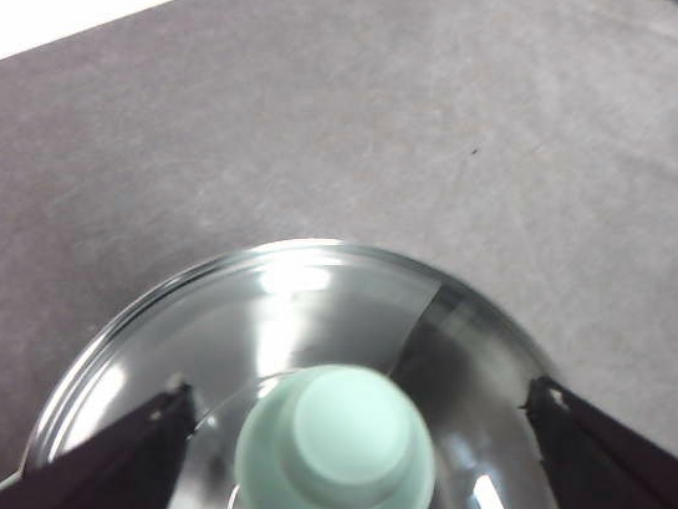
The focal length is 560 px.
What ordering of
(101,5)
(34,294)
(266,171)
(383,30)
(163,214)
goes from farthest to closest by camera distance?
(383,30) → (101,5) → (266,171) → (163,214) → (34,294)

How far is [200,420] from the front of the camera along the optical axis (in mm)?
178

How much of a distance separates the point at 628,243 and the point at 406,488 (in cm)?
34.7

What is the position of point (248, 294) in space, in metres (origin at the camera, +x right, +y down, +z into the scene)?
(-0.030, 0.013, 0.188)

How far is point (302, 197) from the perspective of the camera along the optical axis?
39.8 centimetres

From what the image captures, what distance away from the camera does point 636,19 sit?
591 millimetres

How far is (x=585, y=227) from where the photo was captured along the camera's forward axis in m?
0.415

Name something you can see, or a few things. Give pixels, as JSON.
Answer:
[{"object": "glass lid", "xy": [280, 324]}]

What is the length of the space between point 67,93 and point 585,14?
1.639 ft

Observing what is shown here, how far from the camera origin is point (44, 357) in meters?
0.314

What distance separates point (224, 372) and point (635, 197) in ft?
1.249

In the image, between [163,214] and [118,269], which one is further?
[163,214]

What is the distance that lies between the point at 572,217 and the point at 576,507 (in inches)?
13.94

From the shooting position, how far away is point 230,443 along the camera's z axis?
0.573 ft

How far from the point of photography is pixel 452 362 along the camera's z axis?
186 mm

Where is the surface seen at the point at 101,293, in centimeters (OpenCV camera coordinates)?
(-13.9, 2.3, 33.9)

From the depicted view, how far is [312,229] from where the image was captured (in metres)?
0.383

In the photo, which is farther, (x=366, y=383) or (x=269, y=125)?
(x=269, y=125)
